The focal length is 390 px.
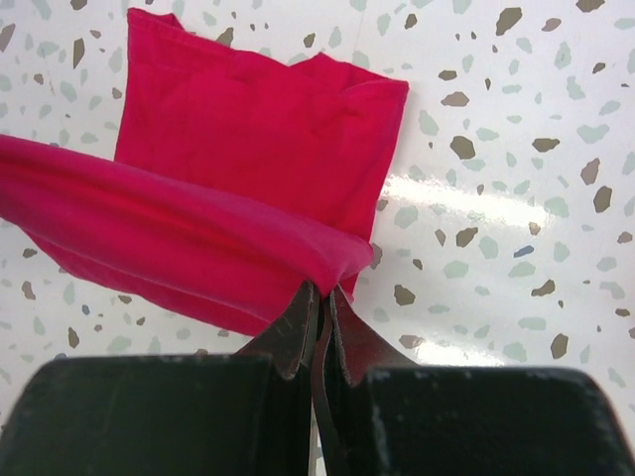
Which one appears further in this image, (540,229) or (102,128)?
(102,128)

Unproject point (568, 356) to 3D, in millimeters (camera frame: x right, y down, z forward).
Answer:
(193, 89, 307)

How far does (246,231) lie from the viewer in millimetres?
167

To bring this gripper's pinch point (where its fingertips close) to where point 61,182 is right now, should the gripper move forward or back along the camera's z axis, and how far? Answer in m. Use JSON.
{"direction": "forward", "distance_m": 0.043}

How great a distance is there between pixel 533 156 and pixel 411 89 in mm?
109

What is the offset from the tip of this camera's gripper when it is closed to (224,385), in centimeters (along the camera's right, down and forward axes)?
(-0.7, -0.6, -11.7)

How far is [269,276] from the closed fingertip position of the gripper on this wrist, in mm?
33

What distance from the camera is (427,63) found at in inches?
12.14

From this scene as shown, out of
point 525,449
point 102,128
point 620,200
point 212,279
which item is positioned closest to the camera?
point 525,449

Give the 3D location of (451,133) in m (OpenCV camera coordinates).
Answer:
(0.101, -0.088, 0.309)

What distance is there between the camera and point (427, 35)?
307 millimetres

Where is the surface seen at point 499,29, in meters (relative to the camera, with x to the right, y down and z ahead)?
(0.135, -0.167, 0.300)

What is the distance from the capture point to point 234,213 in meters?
0.171

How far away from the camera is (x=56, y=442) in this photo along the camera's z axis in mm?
29

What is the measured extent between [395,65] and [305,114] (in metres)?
0.082

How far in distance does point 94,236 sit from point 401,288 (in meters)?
0.223

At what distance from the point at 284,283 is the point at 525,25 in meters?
0.283

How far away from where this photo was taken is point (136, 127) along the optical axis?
338 millimetres

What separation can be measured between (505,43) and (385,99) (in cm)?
10.3

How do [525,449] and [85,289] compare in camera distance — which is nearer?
[525,449]

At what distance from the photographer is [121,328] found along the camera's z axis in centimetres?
35.6

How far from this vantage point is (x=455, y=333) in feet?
1.042

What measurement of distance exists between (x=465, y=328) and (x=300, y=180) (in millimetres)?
181

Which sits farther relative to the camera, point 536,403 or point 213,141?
point 213,141

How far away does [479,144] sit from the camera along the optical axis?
307 millimetres

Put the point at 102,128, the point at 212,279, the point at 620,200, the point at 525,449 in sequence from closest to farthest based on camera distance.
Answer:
the point at 525,449
the point at 212,279
the point at 620,200
the point at 102,128

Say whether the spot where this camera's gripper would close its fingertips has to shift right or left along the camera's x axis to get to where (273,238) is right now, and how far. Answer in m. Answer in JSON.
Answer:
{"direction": "left", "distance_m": 0.020}
